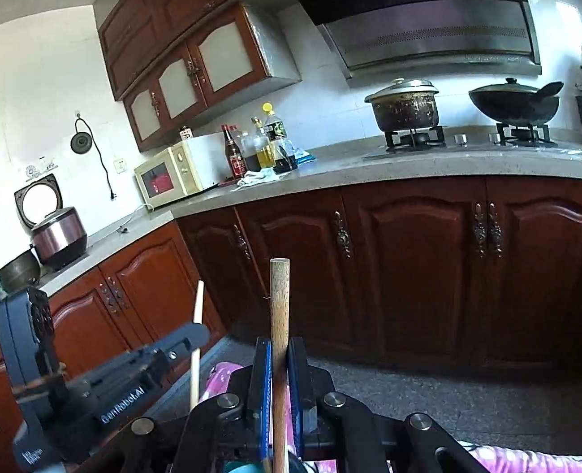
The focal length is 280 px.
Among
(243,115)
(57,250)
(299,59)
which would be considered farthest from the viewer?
(243,115)

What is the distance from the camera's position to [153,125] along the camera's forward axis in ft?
4.650

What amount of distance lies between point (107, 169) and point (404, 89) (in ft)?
5.198

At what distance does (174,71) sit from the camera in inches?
46.09

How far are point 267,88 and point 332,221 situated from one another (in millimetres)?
792

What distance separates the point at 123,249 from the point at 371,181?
3.105ft

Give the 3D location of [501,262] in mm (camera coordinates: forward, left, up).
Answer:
(581, -566, -44)

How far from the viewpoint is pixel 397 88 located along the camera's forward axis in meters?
0.695

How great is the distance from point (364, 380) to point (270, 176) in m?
0.870

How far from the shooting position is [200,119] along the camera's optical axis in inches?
54.70

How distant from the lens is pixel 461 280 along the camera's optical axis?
2.200 feet

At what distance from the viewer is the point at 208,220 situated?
42.93 inches

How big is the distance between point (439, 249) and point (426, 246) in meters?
0.038

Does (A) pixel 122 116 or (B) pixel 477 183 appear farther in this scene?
(A) pixel 122 116

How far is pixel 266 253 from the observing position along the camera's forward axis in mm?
1006

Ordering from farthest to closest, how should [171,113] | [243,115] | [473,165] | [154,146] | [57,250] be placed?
[154,146]
[243,115]
[171,113]
[57,250]
[473,165]

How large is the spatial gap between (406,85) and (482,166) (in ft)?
1.102

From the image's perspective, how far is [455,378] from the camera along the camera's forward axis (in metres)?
0.817

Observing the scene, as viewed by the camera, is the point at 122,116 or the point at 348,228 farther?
the point at 122,116

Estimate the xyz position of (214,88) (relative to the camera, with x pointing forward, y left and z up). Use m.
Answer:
(1.123, 0.336, 0.704)

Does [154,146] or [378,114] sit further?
[154,146]

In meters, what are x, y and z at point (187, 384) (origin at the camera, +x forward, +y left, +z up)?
(1.149, 0.506, -0.717)

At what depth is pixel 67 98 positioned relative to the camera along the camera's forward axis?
111.1cm
